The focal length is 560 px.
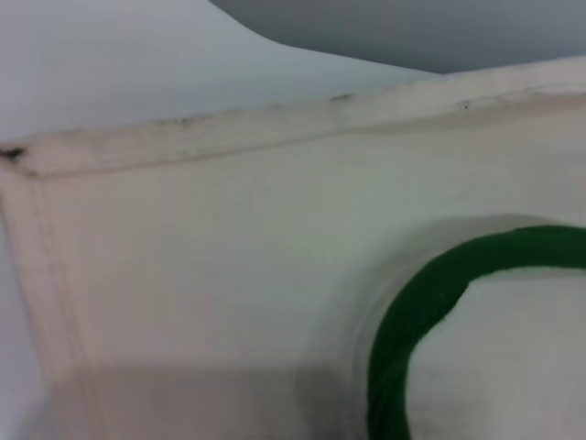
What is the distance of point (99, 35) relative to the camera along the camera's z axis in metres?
0.270

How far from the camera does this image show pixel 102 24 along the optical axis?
0.889ft

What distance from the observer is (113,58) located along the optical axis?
0.269 meters

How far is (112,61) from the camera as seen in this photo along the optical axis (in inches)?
10.55
